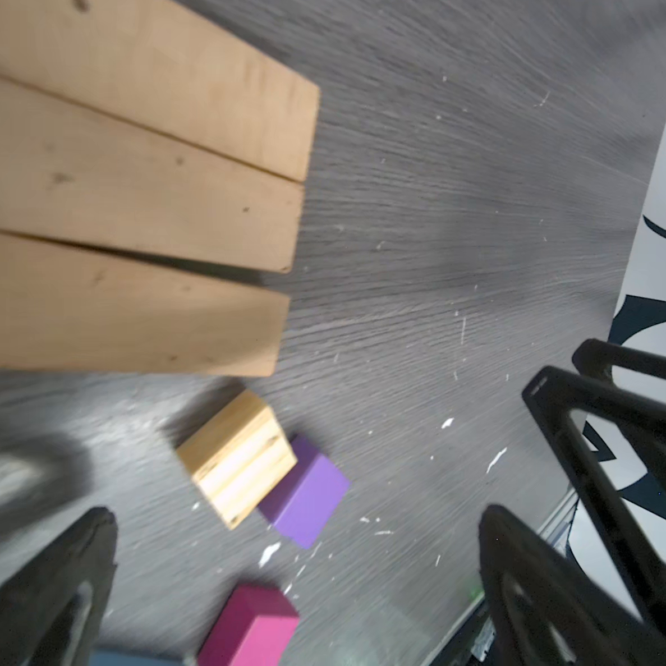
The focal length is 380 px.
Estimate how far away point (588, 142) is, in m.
0.29
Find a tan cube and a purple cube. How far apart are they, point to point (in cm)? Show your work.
Tan cube: at (235, 456), depth ~ 11.6 cm
Purple cube: at (299, 505), depth ~ 13.9 cm
Gap in the image plane ~ 3.2 cm
Depth gap = 13.9 - 11.6 = 2.3 cm
Distance = sqrt(gap in the image plane**2 + depth gap**2) = sqrt(3.2**2 + 2.3**2) = 3.9 cm
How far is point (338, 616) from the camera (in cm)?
20.5
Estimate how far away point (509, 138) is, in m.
0.21
